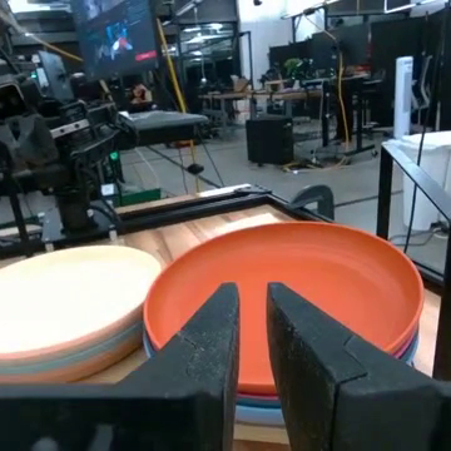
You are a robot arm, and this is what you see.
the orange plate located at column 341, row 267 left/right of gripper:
right
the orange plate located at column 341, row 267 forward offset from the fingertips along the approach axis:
226 mm
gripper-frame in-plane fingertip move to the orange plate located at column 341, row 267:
right: 97 mm, down: 102 mm
